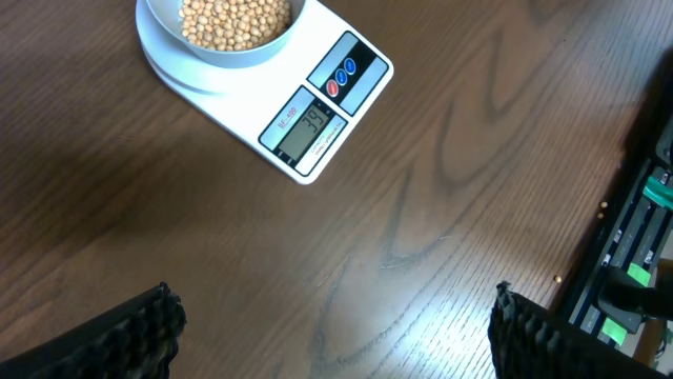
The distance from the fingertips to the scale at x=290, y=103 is 24.5 cm.
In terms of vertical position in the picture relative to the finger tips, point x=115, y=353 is further down.
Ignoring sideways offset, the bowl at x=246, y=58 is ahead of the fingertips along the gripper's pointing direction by 20.9 cm.
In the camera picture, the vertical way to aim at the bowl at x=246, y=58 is up.
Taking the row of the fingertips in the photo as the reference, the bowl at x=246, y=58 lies above it.
